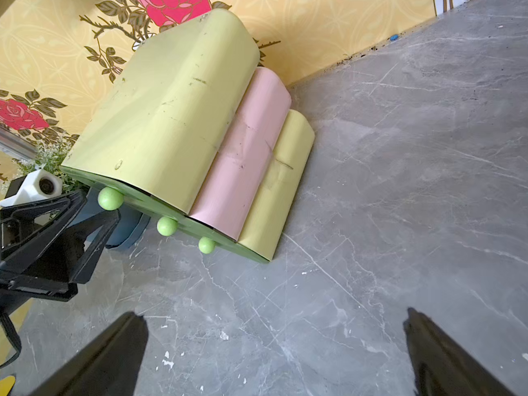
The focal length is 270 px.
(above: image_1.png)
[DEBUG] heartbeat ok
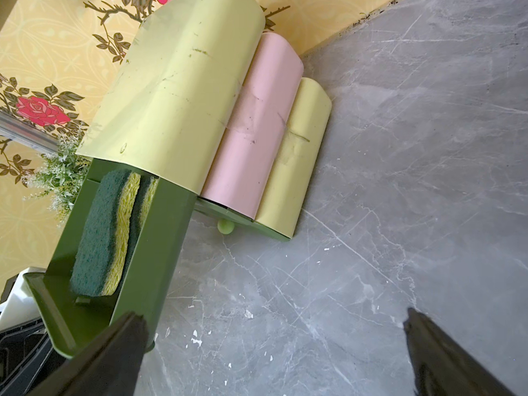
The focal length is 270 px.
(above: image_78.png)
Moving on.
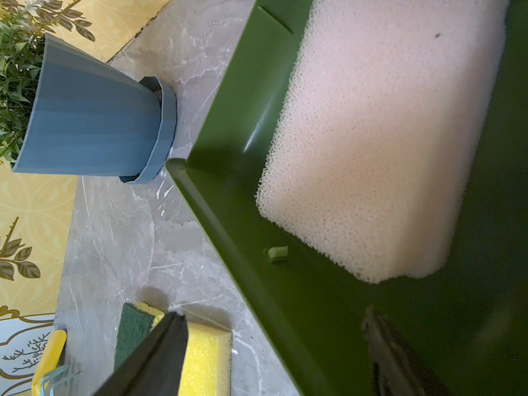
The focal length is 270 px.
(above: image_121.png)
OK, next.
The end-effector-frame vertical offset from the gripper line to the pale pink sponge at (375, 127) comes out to 2.2 inches up.
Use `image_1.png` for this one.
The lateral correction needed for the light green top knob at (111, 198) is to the left.
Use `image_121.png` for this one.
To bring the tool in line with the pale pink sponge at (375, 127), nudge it right.
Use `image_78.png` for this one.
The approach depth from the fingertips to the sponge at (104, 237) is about 6.6 inches.
